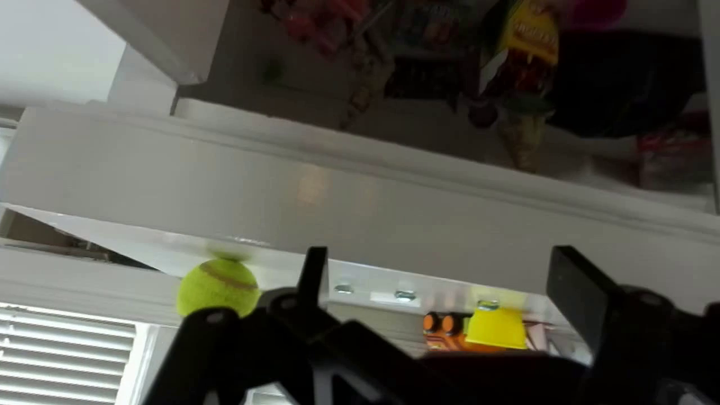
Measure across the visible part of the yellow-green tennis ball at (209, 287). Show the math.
Real size ≈ 5.9 cm
Edges: (179, 288), (257, 287)
Size in the image = √((257 - 179)² + (288 - 287)²) = 78 px
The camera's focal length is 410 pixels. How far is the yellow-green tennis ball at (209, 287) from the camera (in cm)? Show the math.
Distance from the camera = focal length × real size / size in the image = 410 × 5.9 / 78 = 31.0 cm
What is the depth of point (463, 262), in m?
0.287
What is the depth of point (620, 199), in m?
0.338
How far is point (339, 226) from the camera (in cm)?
27.6
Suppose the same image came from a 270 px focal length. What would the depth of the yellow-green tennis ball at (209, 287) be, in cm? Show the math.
Distance from the camera = focal length × real size / size in the image = 270 × 5.9 / 78 = 20.4 cm
